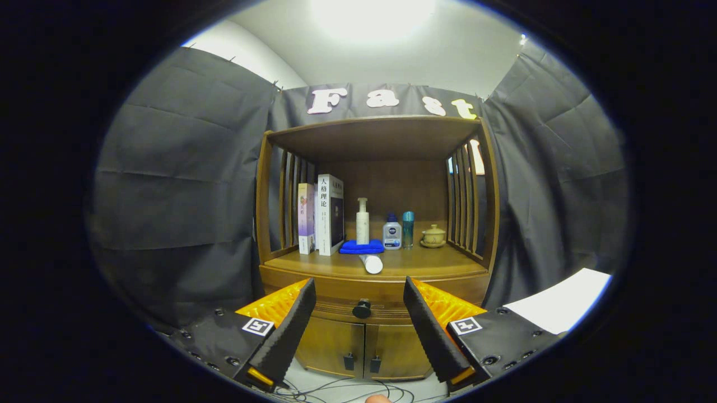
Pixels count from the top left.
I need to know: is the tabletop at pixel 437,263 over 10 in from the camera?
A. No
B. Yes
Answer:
B
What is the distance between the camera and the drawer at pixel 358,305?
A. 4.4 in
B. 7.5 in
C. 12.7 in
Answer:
C
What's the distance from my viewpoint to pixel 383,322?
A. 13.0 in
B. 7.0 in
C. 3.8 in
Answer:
A
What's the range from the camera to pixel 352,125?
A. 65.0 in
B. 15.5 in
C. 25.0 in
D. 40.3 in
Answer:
B
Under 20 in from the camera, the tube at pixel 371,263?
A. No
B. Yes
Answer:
B
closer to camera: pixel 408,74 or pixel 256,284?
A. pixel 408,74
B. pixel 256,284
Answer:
B
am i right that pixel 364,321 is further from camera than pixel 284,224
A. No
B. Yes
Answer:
A
